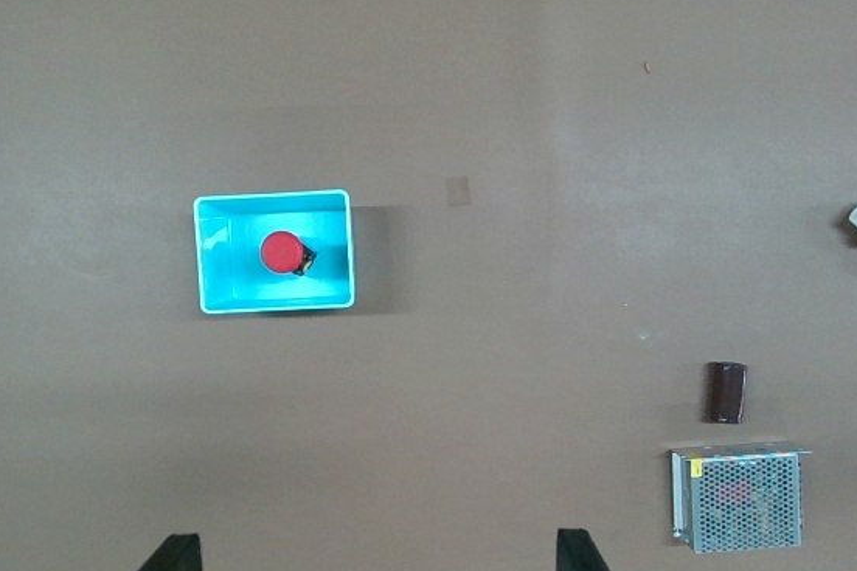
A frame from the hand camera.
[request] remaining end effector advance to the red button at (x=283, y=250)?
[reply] 39.1 centimeters
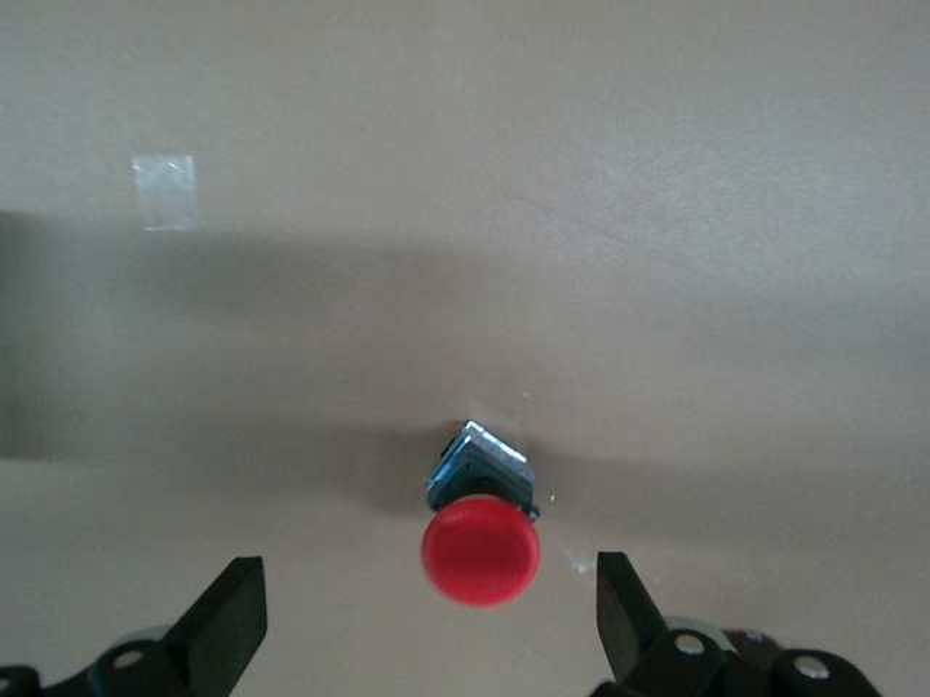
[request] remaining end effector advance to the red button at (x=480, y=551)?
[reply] 1.5 centimeters
